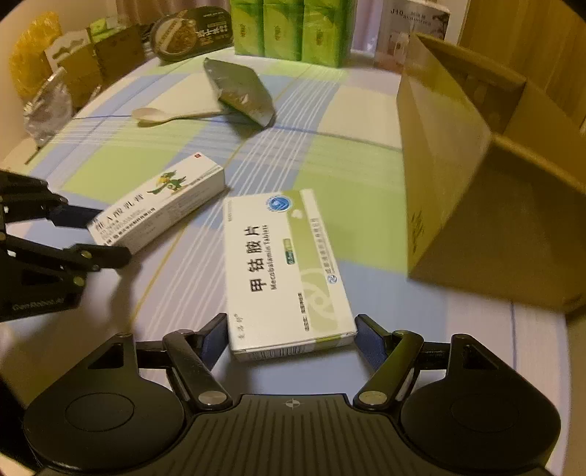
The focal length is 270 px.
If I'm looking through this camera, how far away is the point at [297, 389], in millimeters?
154 mm

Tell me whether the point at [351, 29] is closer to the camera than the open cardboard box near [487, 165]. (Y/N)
N

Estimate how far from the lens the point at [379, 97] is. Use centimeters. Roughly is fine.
38 cm

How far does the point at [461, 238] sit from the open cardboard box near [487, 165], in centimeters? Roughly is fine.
6 cm

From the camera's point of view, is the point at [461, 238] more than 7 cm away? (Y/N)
Y

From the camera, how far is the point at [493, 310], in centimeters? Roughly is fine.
18 cm

